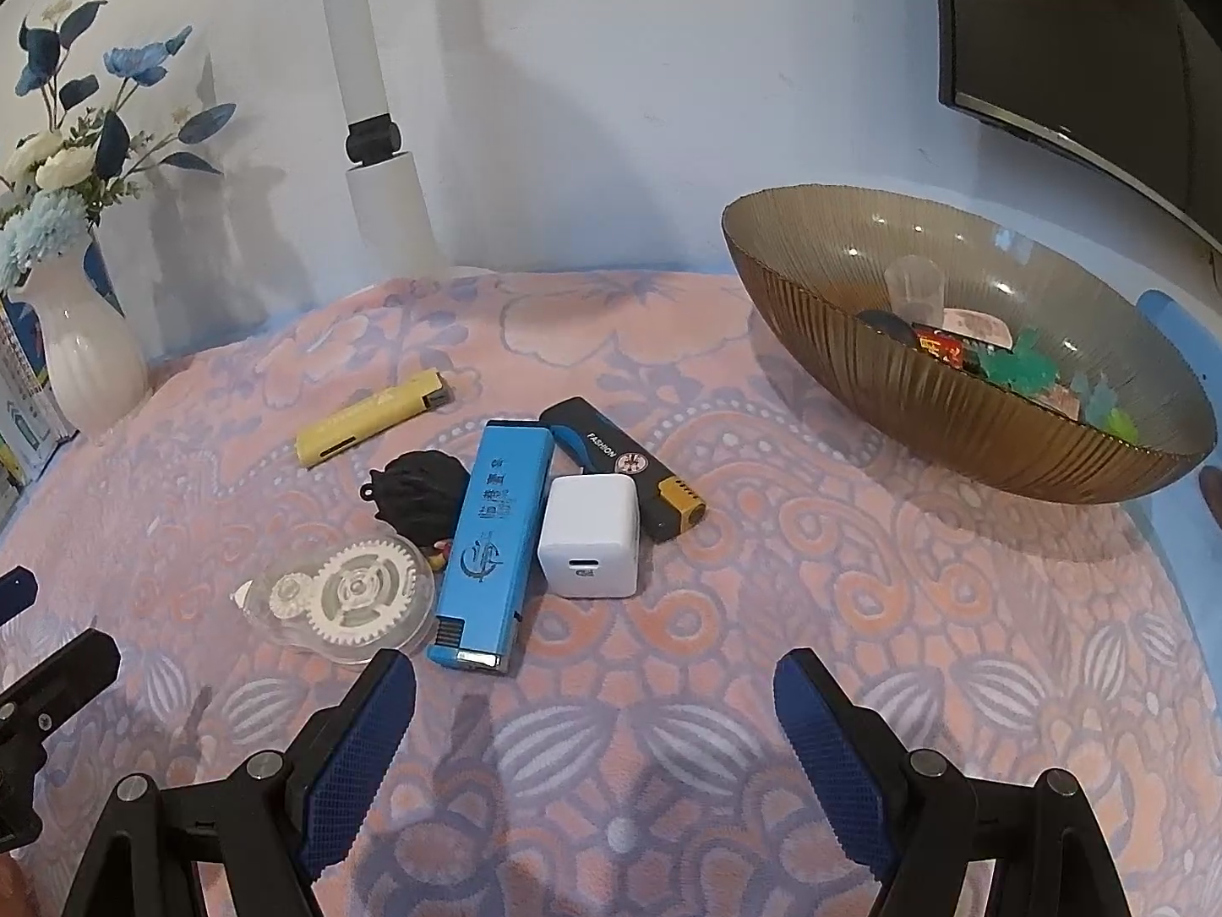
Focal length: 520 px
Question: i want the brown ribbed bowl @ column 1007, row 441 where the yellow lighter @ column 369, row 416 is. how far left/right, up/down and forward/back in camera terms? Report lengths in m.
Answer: 0.228 m left, 0.024 m up and 0.111 m forward

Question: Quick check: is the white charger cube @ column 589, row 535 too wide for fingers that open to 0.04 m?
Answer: No

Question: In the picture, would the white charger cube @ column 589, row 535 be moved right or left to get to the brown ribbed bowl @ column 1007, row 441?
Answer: Right

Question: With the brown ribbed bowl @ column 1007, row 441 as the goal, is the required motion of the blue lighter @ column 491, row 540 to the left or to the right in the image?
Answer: Right

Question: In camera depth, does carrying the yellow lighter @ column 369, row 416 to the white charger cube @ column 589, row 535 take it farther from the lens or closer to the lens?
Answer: Closer

